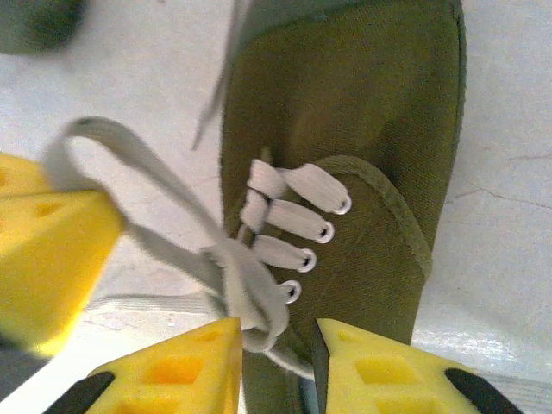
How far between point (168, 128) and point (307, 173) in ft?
0.426

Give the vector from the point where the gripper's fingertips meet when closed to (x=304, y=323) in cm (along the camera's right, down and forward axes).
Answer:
(1.0, 0.5, 2.4)

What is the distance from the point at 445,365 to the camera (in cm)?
6.5

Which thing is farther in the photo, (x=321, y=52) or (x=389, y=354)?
(x=321, y=52)

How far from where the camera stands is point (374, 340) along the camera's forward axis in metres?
0.076

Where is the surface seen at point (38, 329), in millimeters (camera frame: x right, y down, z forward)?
(-52, 27, 75)

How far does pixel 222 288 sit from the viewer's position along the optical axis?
4.60 inches

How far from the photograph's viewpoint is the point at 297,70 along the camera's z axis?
0.438 feet

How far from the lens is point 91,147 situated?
24.6 centimetres

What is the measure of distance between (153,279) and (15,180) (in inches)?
6.51

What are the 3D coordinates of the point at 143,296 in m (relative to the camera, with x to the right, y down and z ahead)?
(-0.093, 0.064, 0.245)

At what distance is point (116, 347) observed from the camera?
26.8 centimetres

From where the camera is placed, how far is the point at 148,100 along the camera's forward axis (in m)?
0.216

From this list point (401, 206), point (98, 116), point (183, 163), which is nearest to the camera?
point (401, 206)

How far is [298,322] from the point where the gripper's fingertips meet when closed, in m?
0.026

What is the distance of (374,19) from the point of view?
0.382 ft

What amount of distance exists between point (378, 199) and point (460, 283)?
71 millimetres

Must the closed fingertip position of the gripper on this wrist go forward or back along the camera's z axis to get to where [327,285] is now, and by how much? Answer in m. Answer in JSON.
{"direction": "forward", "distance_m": 0.025}

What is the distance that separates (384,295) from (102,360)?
259 millimetres

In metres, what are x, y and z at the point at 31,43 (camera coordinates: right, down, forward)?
(-0.158, -0.108, 0.221)

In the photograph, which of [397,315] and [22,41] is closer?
[397,315]

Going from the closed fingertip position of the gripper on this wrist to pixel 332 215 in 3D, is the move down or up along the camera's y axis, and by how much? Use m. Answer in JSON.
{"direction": "up", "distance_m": 0.033}

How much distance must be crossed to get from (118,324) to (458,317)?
23.6cm

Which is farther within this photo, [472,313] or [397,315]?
[472,313]

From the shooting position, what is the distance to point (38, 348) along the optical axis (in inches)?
3.09

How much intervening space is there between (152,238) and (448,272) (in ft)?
0.430

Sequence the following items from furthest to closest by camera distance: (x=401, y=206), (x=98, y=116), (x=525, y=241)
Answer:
(x=98, y=116)
(x=525, y=241)
(x=401, y=206)
